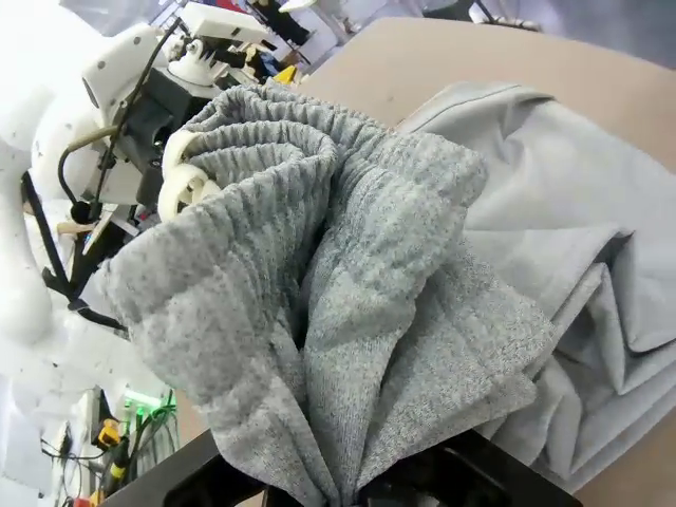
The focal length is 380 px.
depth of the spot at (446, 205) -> about 8.8cm
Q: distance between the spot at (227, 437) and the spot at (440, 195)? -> about 7.4cm
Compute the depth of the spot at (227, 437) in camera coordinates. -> about 7.5cm
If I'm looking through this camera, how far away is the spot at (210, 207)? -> about 7.9cm
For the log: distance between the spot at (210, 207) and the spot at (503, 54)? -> about 40.0cm
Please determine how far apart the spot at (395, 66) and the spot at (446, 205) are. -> about 48.3cm
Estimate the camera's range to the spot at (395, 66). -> about 48.8cm
